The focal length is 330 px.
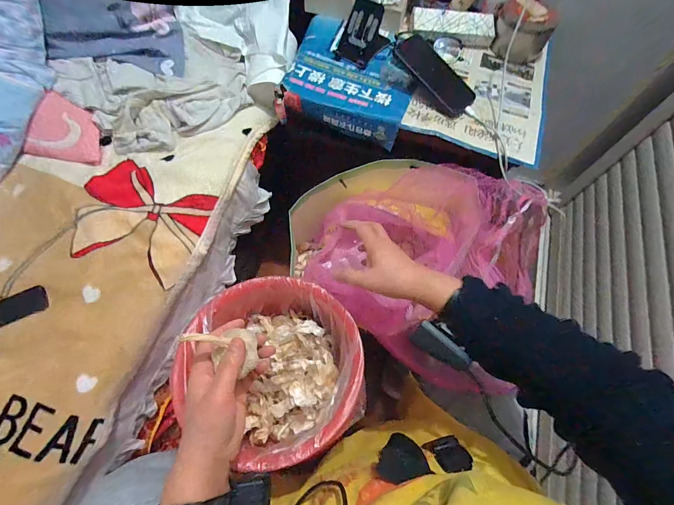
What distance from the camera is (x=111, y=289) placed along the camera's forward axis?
20.36 inches

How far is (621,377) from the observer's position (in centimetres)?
29.0

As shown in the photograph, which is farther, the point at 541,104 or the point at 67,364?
the point at 541,104

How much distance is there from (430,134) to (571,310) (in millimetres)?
378

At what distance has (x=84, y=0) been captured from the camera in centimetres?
62.6

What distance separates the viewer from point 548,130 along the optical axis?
0.956 m

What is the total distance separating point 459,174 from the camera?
579 mm

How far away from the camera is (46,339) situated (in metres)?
0.480

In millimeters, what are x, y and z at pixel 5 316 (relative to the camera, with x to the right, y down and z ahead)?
(-467, 90, 485)

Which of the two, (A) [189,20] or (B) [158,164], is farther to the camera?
(A) [189,20]

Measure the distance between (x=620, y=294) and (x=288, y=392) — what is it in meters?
0.461

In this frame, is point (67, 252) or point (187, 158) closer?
point (67, 252)

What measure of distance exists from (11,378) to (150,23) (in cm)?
65.5

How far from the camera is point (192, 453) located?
30.5 cm

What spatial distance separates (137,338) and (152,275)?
0.321 ft

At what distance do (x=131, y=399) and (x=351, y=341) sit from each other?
375 mm

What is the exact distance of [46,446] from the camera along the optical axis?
0.443 metres

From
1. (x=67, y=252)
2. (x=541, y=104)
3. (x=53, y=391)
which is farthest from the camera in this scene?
(x=541, y=104)

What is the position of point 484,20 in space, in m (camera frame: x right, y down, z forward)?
(0.292, -0.458, 0.643)

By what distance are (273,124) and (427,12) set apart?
0.371m

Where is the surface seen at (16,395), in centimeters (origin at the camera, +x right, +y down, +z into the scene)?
(-43.3, 19.3, 46.5)

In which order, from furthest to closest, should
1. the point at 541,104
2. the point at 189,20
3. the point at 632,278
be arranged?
the point at 189,20
the point at 541,104
the point at 632,278

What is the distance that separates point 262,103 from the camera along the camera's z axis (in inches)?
26.33
